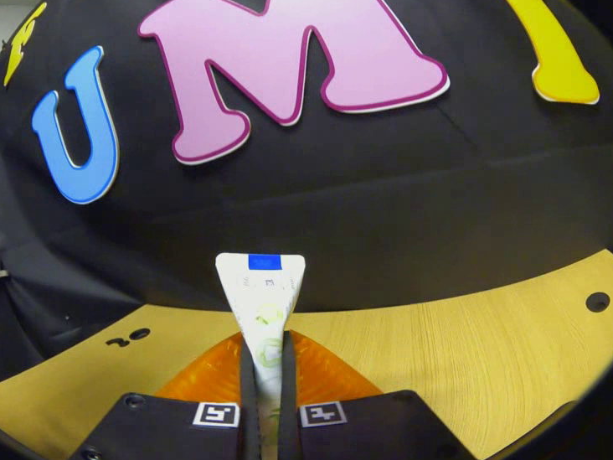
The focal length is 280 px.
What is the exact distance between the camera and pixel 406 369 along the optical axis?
0.26 meters

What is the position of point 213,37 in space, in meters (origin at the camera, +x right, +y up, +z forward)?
(-0.105, 0.273, 0.238)

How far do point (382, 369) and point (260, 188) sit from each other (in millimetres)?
296

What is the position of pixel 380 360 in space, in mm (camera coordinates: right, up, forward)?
(97, -182, 287)

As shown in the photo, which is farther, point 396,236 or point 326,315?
point 326,315

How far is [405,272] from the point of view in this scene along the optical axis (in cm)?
35.2

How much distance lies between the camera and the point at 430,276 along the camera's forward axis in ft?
1.14

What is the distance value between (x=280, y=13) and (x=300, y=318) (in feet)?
1.65

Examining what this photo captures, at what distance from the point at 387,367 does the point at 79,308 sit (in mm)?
858

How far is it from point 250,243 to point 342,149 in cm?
19.7

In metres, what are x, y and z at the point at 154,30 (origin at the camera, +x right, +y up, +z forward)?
(-0.206, 0.328, 0.236)

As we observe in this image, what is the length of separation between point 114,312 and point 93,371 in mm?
310

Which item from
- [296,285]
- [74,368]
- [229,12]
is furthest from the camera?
[74,368]

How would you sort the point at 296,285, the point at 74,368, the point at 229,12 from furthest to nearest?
1. the point at 74,368
2. the point at 229,12
3. the point at 296,285

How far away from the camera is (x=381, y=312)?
1.283ft

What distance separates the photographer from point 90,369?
1.096 ft

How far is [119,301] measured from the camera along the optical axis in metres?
0.60

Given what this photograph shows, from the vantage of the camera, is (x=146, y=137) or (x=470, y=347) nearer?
(x=470, y=347)

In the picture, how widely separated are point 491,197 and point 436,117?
0.13m

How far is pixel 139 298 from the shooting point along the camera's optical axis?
57.5 centimetres

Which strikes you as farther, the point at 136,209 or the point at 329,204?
the point at 136,209

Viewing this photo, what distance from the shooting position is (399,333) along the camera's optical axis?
0.33 metres

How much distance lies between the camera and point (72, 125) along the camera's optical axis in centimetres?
32.6
